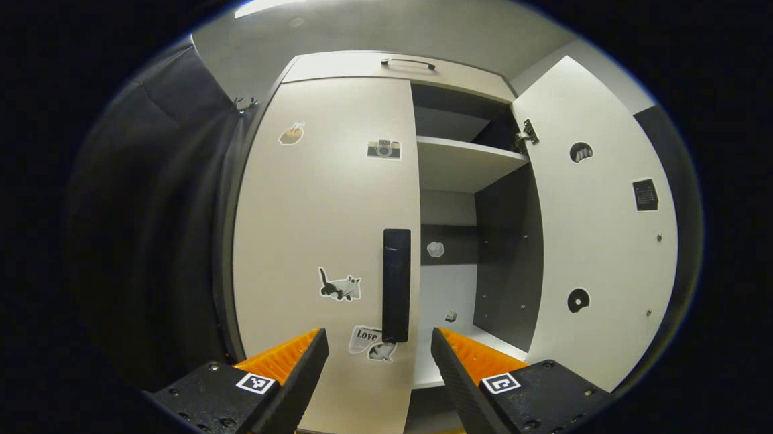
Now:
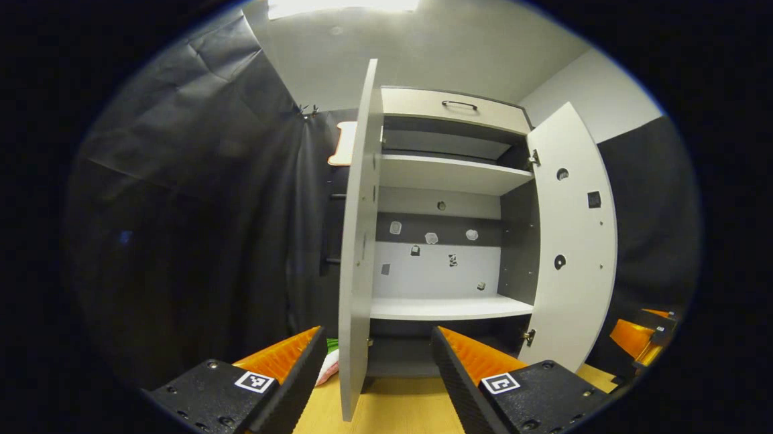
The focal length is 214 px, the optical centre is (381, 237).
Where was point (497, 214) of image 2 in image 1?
[471, 219]
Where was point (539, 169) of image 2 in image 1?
[536, 148]
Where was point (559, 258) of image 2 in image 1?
[577, 294]
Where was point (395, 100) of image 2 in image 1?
[319, 65]
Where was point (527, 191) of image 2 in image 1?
[515, 183]
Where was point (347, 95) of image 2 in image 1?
hidden
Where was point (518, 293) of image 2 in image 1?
[503, 330]
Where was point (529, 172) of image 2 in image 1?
[521, 154]
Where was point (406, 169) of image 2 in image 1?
hidden
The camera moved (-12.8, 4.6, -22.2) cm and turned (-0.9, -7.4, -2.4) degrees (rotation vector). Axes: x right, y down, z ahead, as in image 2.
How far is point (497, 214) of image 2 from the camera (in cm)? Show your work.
Same point in image 1: (471, 219)
Lens distortion: too large to triangulate
Depth ≈ 77.2 cm
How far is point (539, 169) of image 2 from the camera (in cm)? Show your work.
Same point in image 1: (536, 148)
Lens distortion: too large to triangulate
Depth ≈ 46.3 cm
